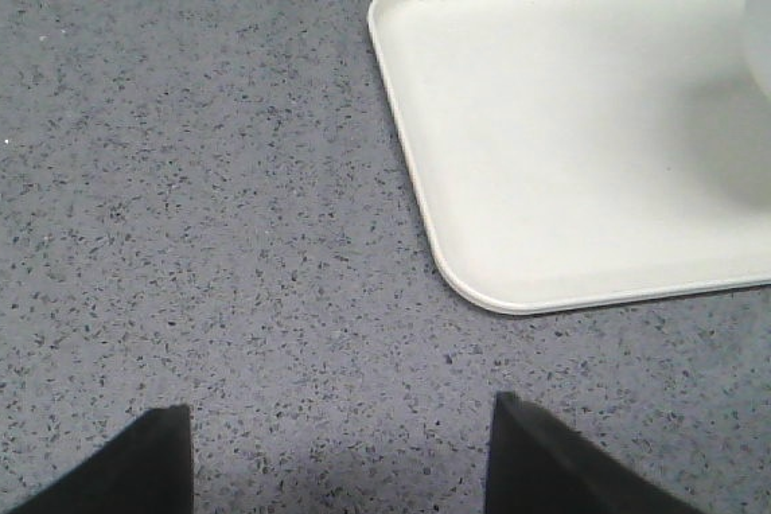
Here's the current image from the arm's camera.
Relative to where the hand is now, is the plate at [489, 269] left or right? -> right
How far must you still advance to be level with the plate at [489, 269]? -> about 7.2 inches
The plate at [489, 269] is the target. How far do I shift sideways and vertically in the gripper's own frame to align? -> right 2.7 inches; down 0.8 inches
